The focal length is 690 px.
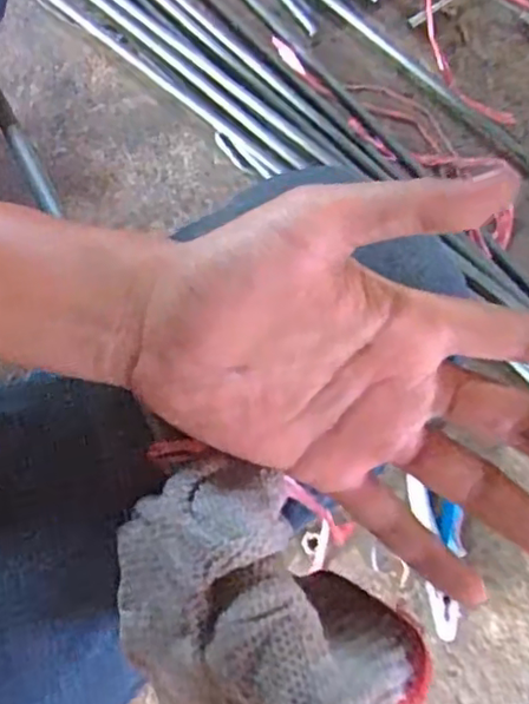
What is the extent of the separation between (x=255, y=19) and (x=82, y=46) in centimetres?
21.8

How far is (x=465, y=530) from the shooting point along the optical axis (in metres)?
0.75

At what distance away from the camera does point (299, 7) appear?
790 mm

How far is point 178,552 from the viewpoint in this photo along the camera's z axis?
0.24 metres

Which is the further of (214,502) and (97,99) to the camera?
(97,99)

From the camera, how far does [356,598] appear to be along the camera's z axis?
0.28 meters

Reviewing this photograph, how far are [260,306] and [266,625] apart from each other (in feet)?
0.31

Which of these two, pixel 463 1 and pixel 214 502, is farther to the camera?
pixel 463 1

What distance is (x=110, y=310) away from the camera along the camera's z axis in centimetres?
23.5

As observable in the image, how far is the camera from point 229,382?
23.9cm

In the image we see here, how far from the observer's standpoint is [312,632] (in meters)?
0.23

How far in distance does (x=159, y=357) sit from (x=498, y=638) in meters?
0.62

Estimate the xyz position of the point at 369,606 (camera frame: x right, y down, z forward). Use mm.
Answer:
(34, 88, 280)

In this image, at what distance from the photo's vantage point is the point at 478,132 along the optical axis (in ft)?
2.66

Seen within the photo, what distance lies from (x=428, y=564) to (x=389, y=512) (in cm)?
2.0

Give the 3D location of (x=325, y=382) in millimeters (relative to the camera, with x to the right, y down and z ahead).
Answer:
(19, 8, 244)

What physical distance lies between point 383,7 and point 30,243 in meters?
0.73

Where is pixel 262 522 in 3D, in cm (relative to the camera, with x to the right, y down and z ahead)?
(-0.3, 5.2, 23.9)

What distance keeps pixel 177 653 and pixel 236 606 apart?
3.3 cm

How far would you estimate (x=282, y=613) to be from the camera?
229mm
